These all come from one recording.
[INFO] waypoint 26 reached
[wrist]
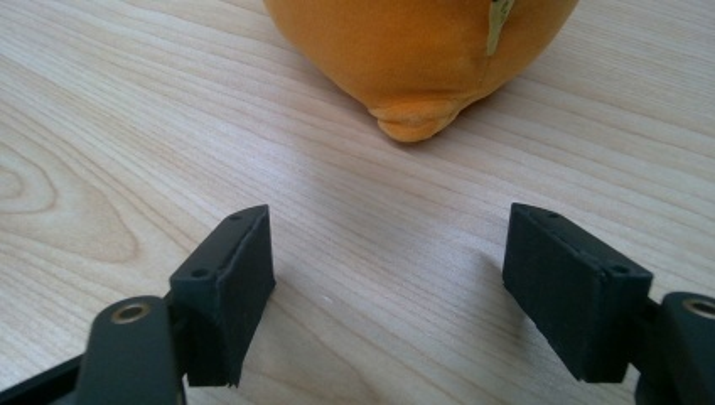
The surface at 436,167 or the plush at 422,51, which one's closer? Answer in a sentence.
The plush at 422,51 is the nearer one.
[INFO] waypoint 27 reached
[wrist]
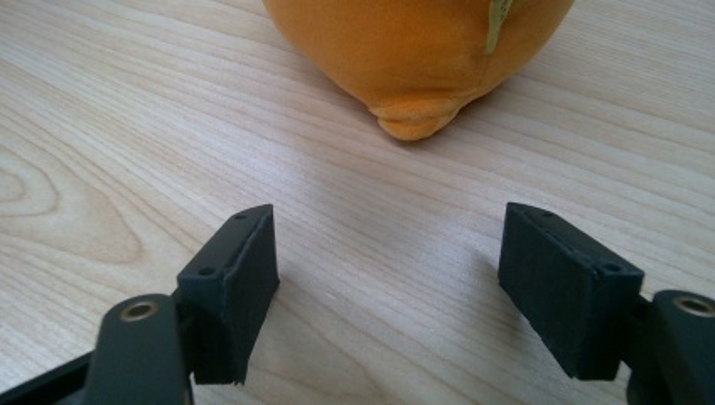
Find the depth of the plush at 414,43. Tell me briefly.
About 9.6 cm from the camera.
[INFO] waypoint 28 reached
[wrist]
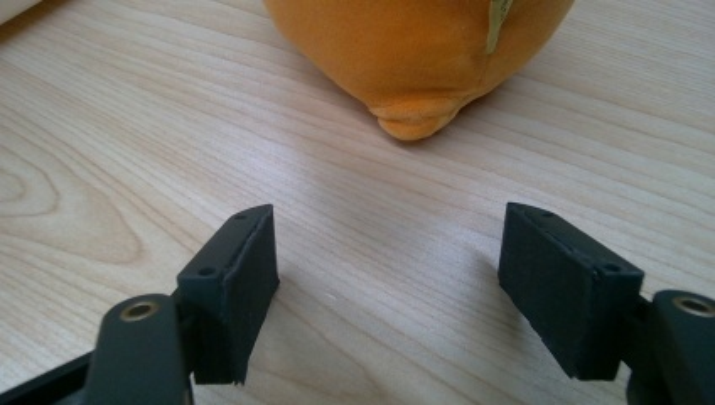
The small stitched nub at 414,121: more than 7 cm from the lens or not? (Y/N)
Y
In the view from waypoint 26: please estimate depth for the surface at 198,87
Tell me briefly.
14.9 cm or so.
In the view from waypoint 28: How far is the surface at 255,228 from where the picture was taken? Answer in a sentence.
I'd estimate 7.9 cm.
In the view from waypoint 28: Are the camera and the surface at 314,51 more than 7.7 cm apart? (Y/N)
Y
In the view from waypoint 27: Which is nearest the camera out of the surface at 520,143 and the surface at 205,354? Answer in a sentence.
The surface at 205,354 sits closer.
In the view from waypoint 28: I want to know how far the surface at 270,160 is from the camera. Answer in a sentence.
It's roughly 13.1 cm from the lens.
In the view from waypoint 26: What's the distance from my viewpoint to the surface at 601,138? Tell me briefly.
Roughly 13.5 cm from the viewpoint.
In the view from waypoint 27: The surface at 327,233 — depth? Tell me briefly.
11.7 cm from the camera.
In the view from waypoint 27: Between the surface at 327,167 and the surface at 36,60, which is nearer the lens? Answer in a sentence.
I'd say the surface at 327,167.
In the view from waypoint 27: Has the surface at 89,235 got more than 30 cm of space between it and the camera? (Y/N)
N
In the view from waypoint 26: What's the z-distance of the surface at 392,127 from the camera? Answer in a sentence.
Its depth is about 12.2 cm.
